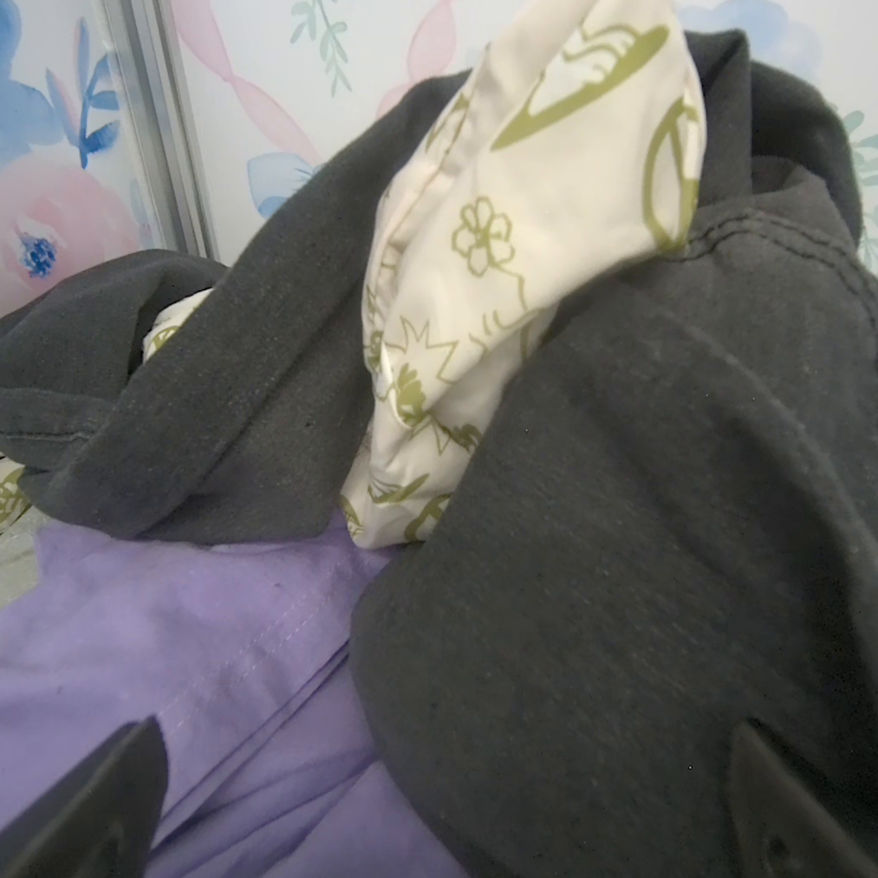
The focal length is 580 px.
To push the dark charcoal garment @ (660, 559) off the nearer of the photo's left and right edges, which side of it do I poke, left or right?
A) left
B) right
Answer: A
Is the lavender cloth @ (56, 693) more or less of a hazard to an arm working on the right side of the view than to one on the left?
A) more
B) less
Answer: B
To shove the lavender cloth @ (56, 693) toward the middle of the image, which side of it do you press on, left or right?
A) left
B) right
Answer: A
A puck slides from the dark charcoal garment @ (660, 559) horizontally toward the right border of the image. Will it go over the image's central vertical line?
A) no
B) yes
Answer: A
